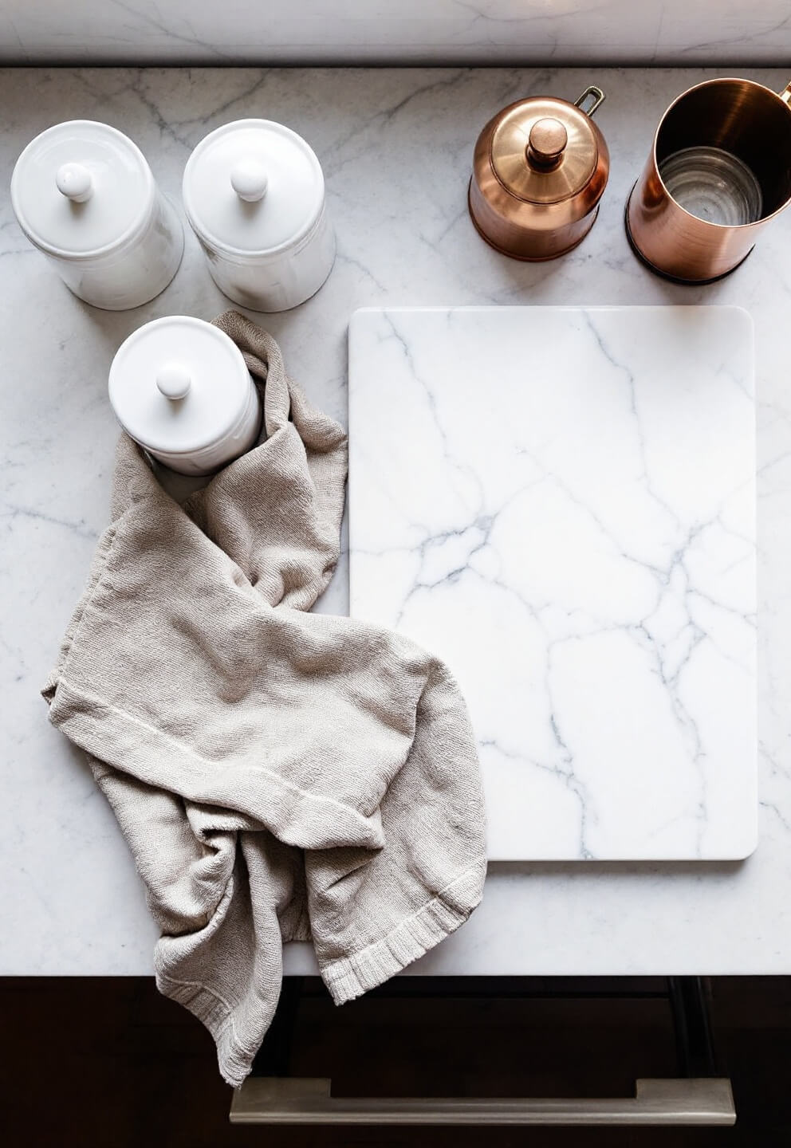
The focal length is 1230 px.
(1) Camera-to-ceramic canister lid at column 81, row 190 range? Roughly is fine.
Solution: around 79 centimeters
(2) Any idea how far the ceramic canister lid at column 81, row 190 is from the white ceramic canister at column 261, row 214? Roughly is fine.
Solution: around 11 centimeters
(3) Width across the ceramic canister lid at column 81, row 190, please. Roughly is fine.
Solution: around 9 centimeters
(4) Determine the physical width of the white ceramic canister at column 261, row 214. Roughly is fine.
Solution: around 8 centimeters
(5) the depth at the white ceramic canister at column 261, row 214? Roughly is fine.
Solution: around 79 centimeters
